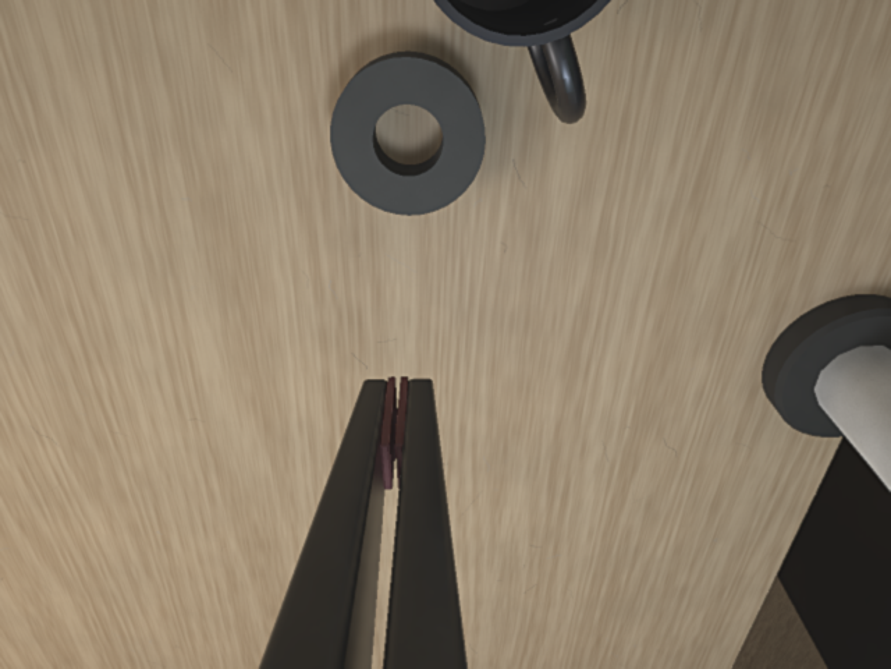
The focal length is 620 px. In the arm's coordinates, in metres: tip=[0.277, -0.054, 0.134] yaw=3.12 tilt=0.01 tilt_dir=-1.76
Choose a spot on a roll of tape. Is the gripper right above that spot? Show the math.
Roll of tape: pixel (389, 174)
Where the gripper would land: (419, 157)
Error right in the picture ≈ -0.013 m
Error up in the picture ≈ -0.003 m
Picture right, in the arm's axes = (cos(yaw), sin(yaw)) = (cos(3.12), sin(3.12)) = (-1.000, 0.022)
Picture up, in the arm's axes = (-sin(yaw), cos(yaw)) = (-0.022, -1.000)
Move = error right * picture right + error up * picture up = -0.013 * (-1.000, 0.022) + (-0.003) * (-0.022, -1.000) = (0.013, 0.003) m
New position = tip + move = (0.277, -0.054) + (0.013, 0.003) = (0.290, -0.051) m
Distance to move = sqrt(0.013^2 + 0.003^2) = 0.013 m
Lined up (within 0.02 m)? 0.013 < 0.02, so yes
